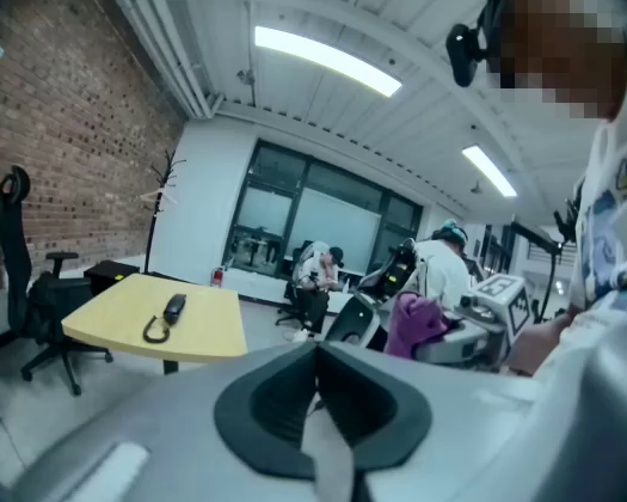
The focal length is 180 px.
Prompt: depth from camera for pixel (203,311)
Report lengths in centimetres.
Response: Its depth is about 67.6 centimetres.

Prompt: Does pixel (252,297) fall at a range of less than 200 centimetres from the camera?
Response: nope

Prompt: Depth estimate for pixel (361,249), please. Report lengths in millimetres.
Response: The depth is 3462 millimetres.

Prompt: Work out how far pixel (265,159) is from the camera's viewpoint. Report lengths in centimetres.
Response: Estimated at 288.1 centimetres.

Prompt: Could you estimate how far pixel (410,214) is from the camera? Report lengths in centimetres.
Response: I'd estimate 372.4 centimetres.

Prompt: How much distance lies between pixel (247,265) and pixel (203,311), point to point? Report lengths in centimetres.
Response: I'd say 240.1 centimetres.

